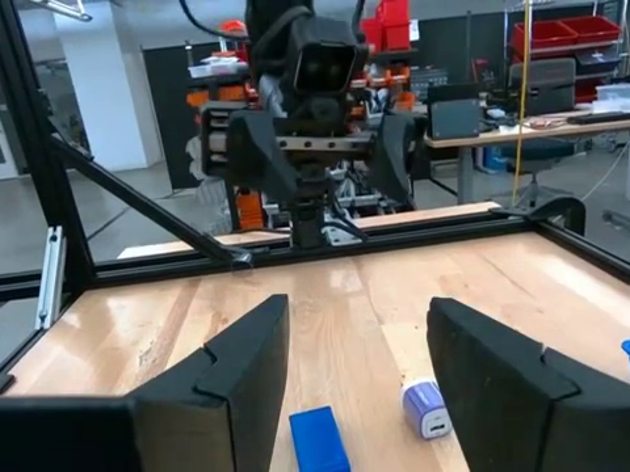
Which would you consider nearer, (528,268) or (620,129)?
(528,268)

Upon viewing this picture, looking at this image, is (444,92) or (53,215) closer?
(53,215)

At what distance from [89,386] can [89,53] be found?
528.4 cm

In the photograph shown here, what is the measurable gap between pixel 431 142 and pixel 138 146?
3952 mm

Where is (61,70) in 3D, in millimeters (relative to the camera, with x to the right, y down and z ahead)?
(-2829, -1849, 4696)

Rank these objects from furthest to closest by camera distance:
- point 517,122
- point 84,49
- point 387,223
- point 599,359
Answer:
point 84,49, point 517,122, point 387,223, point 599,359

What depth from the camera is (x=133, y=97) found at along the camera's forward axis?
487.5 cm

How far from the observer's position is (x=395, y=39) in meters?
2.14

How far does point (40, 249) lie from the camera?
10.200 ft

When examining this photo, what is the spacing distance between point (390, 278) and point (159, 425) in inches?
22.09

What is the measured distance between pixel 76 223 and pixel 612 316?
0.70m

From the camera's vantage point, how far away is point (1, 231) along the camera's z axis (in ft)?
12.04

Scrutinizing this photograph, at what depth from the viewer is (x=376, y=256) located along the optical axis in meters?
0.67

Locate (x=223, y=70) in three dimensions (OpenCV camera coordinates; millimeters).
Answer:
(-511, -929, 2372)

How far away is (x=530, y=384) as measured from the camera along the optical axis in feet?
0.20

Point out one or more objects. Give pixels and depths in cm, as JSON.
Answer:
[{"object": "blue block", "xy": [316, 437], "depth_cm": 31.5}, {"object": "cube", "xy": [424, 407], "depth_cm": 31.5}]

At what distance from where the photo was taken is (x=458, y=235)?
0.69m

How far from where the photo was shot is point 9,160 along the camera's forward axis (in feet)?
15.99
